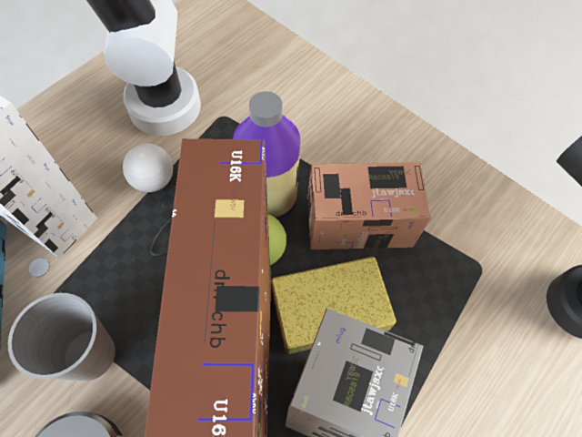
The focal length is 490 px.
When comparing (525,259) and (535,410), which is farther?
(525,259)

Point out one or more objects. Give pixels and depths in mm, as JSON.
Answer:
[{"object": "coin", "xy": [39, 268], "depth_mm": 544}, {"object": "box", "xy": [354, 381], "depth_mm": 312}, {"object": "bottle", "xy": [276, 150], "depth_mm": 460}, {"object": "cup", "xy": [60, 340], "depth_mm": 489}]

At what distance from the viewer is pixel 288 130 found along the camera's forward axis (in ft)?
1.521

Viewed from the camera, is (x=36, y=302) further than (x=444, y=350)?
No

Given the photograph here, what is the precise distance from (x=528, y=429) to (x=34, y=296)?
1.749 feet

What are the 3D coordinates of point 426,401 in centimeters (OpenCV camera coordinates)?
(13.7, 18.4, 49.3)

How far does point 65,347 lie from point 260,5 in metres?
1.468

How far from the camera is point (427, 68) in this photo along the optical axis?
1566 millimetres

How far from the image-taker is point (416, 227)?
51.7 centimetres

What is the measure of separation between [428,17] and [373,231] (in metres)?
1.397

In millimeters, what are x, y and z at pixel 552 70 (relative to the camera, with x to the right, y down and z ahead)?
(845, -477, 1575)

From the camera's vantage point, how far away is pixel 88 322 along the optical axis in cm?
48.9

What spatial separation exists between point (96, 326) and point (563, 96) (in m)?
1.578

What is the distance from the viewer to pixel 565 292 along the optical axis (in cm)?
51.1

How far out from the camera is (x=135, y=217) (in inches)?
22.70

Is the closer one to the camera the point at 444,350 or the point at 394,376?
the point at 394,376

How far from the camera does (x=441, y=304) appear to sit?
0.537m

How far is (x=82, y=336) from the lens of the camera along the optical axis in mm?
509
